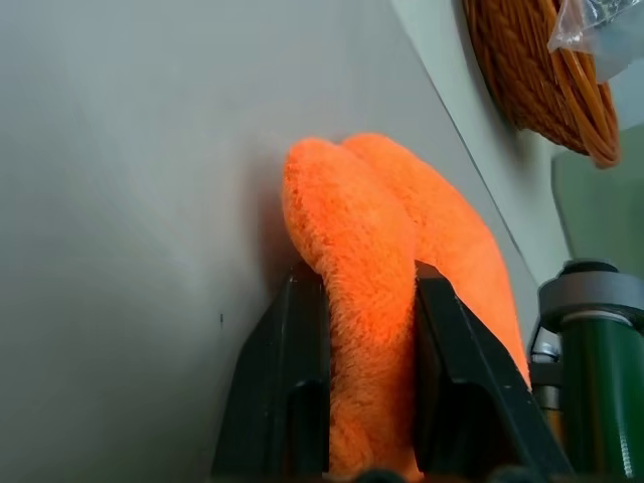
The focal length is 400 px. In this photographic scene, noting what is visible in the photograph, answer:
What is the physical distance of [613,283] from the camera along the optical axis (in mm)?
147

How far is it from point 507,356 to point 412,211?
4.4 cm

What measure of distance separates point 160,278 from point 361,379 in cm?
4.2

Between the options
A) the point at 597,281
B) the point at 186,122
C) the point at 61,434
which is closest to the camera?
the point at 61,434

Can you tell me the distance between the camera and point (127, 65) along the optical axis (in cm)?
8.1

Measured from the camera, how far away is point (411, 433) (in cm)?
7.2

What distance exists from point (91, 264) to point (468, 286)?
8.4 cm

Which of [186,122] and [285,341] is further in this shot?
[186,122]

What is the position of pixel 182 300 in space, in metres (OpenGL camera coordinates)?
(-0.028, -0.011, -0.080)

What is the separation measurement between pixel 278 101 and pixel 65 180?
0.060 meters

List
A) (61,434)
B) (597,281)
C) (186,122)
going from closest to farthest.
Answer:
(61,434), (186,122), (597,281)

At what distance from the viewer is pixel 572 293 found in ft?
0.491

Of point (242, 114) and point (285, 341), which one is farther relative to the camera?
point (242, 114)

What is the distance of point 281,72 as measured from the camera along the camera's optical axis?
0.115 m

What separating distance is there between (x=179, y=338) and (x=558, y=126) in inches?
11.44

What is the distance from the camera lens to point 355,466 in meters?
0.068

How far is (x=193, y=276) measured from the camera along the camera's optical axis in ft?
0.262

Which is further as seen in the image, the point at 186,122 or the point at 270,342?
the point at 186,122

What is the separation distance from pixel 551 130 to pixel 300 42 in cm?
23.3

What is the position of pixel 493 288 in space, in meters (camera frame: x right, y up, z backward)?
(0.048, -0.013, -0.111)

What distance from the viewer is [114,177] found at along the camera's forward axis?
0.239ft

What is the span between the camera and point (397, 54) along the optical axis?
179mm

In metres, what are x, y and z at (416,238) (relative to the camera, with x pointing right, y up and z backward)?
(0.022, 0.001, -0.094)
